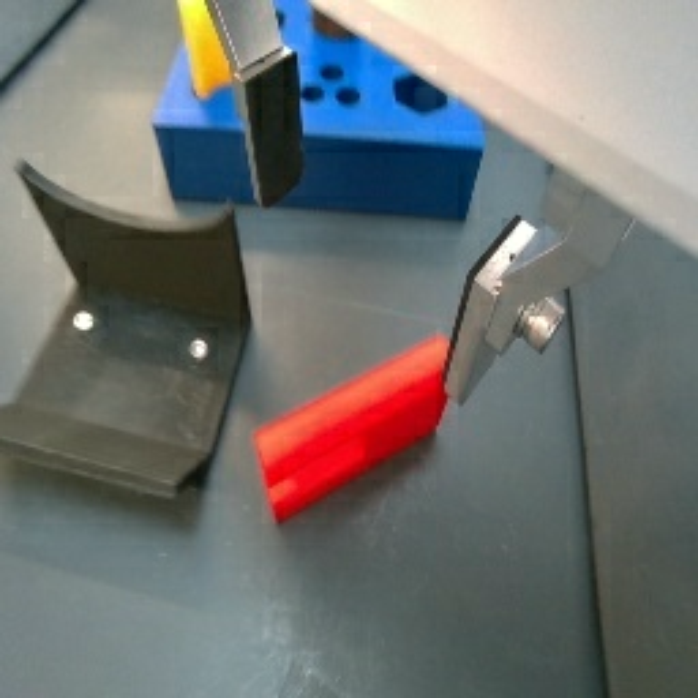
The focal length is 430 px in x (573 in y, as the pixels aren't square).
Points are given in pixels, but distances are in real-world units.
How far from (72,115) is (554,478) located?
0.433 meters

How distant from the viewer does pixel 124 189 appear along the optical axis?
1.084ft

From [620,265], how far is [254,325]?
23.7 centimetres

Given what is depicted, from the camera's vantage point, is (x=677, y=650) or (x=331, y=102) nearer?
(x=677, y=650)

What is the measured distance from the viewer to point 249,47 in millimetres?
146

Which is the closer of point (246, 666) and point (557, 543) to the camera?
point (246, 666)

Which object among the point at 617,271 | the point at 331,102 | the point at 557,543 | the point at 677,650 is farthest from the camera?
the point at 331,102

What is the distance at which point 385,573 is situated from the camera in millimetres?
214

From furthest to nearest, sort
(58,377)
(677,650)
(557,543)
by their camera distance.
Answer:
1. (58,377)
2. (557,543)
3. (677,650)

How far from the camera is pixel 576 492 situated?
23.6cm

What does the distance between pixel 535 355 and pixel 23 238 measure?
14.29 inches

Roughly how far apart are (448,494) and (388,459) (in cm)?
3.6

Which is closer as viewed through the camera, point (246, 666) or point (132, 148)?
point (246, 666)

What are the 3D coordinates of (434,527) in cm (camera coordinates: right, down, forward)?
(5.0, 7.1, 22.5)

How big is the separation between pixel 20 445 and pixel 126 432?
48 mm

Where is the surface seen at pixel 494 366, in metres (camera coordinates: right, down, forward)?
(0.098, 0.009, 0.270)

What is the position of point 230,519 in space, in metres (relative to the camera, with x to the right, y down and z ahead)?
(-0.058, 0.067, 0.223)

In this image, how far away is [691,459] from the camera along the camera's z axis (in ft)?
0.653

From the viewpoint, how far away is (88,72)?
0.400m

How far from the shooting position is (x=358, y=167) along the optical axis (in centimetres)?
30.2

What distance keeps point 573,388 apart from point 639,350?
0.039 metres

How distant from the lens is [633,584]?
197 millimetres

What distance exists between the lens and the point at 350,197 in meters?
0.319
